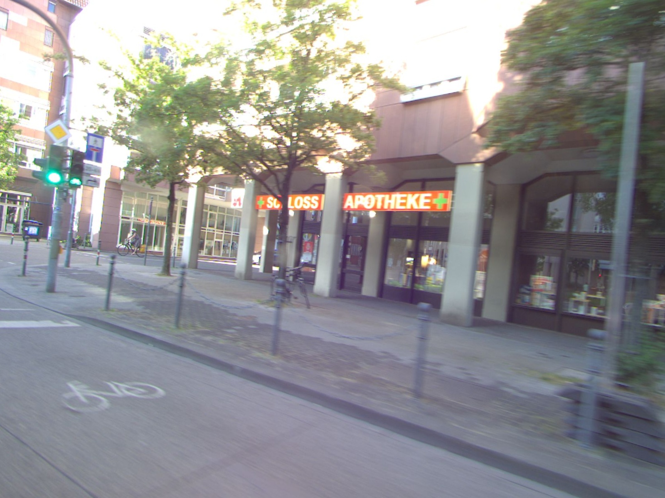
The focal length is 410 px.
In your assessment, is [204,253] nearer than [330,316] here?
No

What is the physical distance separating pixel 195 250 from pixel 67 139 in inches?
474

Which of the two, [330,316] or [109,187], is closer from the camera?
[330,316]

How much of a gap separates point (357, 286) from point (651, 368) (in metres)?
11.9

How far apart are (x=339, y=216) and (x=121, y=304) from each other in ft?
24.7

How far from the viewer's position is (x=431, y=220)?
2309cm

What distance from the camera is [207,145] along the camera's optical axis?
10.5 metres

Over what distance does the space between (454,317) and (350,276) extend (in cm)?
687

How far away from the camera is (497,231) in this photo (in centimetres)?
1300

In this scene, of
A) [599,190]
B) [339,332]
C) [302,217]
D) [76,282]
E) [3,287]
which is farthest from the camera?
[302,217]

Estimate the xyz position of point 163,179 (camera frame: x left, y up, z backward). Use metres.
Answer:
(5.24, 2.06, -12.80)

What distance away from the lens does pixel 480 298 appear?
532 inches

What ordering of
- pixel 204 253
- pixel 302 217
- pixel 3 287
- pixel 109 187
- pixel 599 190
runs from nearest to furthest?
pixel 3 287 → pixel 599 190 → pixel 302 217 → pixel 109 187 → pixel 204 253

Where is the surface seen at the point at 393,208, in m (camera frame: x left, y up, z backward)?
(-1.87, 1.18, -12.59)

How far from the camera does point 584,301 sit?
1135cm

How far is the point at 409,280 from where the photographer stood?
15.6 m

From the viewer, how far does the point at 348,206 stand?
45.4 feet

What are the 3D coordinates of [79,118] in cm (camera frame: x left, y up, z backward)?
(774, 383, -1266)

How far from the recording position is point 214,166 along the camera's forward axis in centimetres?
1222

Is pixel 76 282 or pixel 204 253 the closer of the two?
pixel 76 282

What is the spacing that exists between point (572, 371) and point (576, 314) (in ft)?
16.5

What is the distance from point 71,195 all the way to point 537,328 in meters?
16.2

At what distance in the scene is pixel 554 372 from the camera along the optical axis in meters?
6.68
